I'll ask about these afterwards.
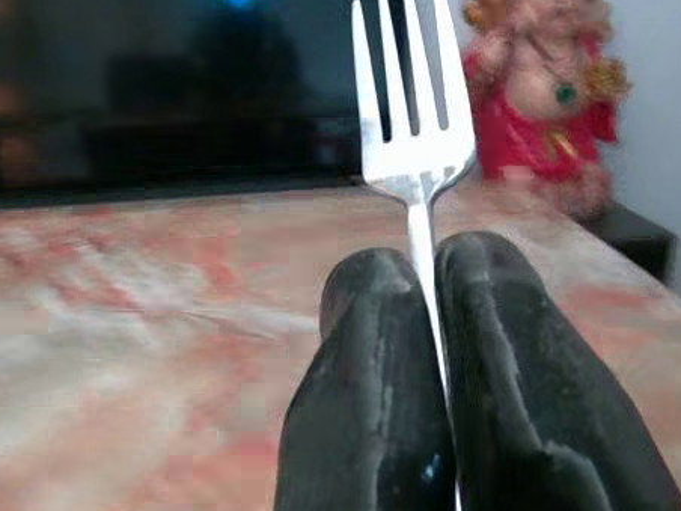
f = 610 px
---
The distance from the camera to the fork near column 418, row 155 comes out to 0.121 m.
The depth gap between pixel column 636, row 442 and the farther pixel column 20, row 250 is 0.623 m.
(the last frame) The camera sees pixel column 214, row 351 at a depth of 0.441 m.
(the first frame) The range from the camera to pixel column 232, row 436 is 0.349 m.
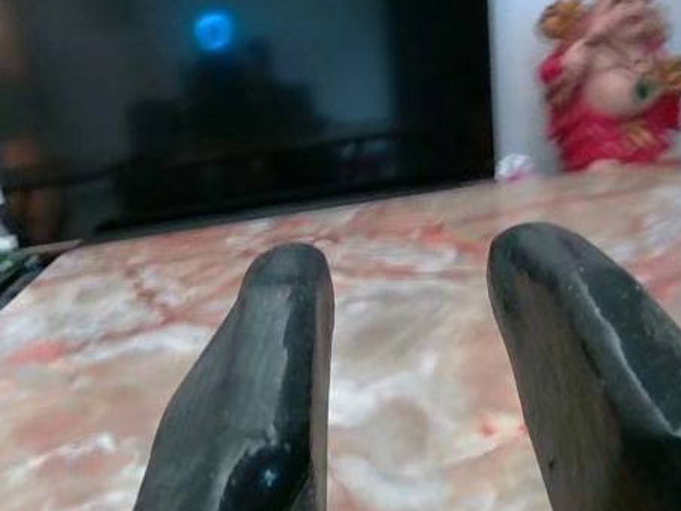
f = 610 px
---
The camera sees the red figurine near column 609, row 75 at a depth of 1.290 m.
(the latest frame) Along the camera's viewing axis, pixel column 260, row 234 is 0.835 m out.
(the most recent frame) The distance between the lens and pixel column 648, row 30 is 1.277 m.
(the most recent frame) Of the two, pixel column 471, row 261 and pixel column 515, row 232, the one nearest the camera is pixel column 515, row 232.
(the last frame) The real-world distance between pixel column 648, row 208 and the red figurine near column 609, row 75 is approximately 0.696 m.
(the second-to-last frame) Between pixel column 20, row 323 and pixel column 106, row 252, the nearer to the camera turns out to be pixel column 20, row 323.
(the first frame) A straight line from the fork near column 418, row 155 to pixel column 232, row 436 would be 0.271 m long.
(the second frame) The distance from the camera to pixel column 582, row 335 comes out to 0.068 m.
